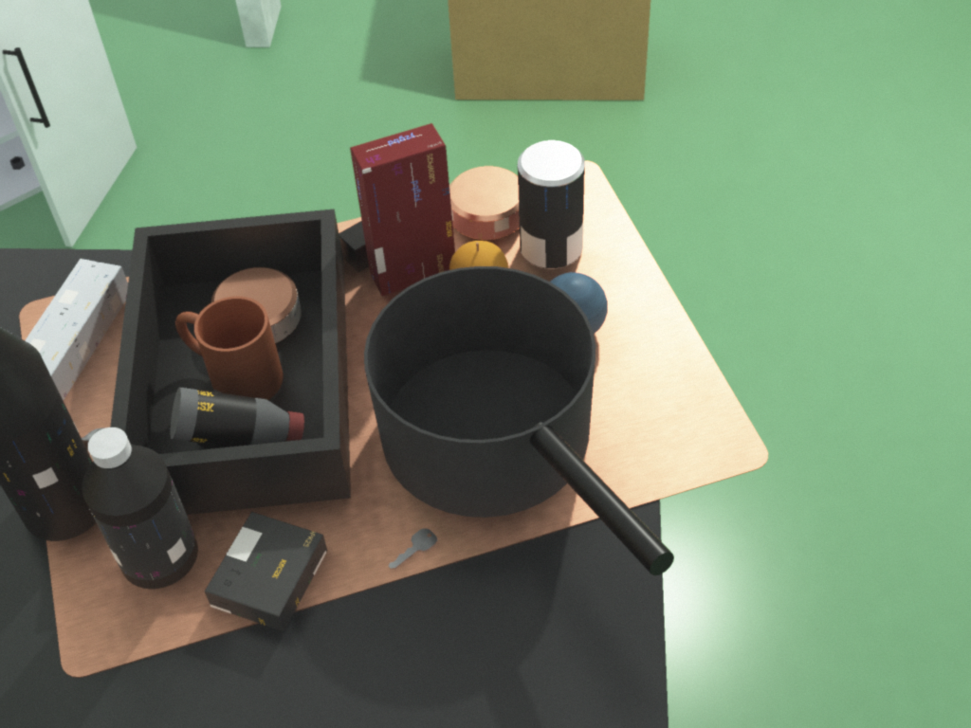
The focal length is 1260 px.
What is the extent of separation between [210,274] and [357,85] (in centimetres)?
159.1

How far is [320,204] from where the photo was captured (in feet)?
8.374

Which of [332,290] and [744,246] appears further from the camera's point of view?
[744,246]

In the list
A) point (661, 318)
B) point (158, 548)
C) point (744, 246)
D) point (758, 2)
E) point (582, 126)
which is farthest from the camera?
point (758, 2)

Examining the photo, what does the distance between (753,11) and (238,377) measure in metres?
2.115

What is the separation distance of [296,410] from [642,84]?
1707 mm

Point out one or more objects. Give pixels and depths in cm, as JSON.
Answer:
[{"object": "bottle", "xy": [231, 420], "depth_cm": 108.7}, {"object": "key", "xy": [418, 544], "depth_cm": 108.8}]

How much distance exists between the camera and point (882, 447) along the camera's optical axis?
210.7 cm

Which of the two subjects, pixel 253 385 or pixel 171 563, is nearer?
pixel 171 563

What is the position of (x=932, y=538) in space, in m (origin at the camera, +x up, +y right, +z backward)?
(-0.277, 0.709, -1.990)

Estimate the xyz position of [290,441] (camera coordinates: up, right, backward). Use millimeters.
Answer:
(-66, -167, -1076)

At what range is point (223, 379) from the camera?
1.165 meters

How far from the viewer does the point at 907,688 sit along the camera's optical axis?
183.1cm

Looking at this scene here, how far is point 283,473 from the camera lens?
3.570 ft

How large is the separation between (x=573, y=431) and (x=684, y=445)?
0.434 feet

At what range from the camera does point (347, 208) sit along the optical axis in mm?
2542

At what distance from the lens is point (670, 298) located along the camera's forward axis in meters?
1.265

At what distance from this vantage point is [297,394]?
120.2 centimetres
